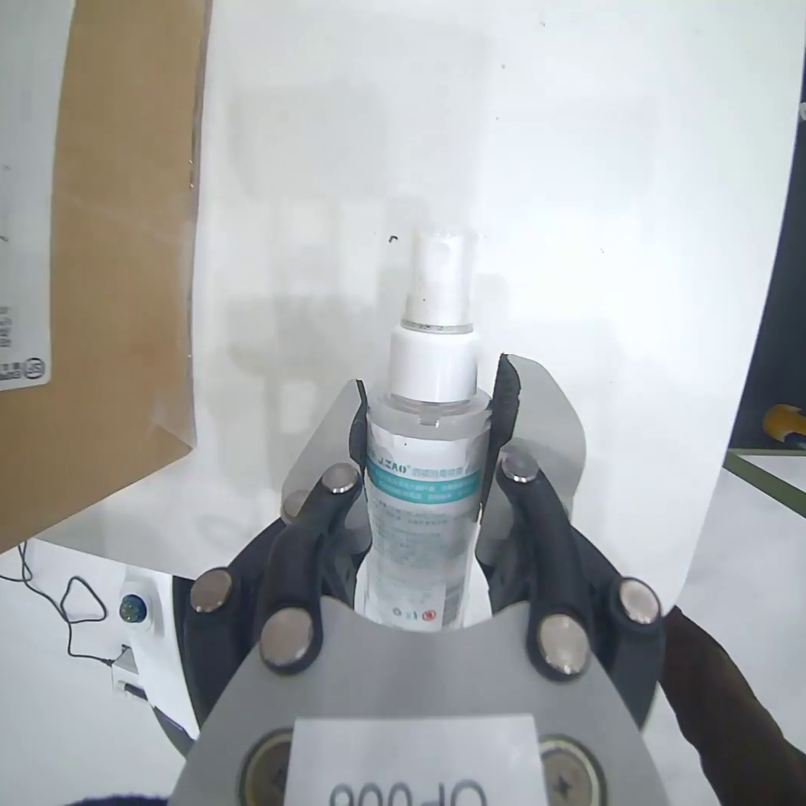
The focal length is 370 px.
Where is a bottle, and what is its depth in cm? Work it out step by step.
Position in the image: (428, 423)
Opposite edges: (368, 429), (487, 432)
Apparent span = √((487 - 368)² + (432 - 429)²) = 119 px
Real span ≈ 3.4 cm
Distance from the camera = focal length × real span / apparent span = 370 × 3.4 / 119 = 10.6 cm
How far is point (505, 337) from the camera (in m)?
0.165
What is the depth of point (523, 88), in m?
0.143
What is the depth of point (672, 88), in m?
0.136
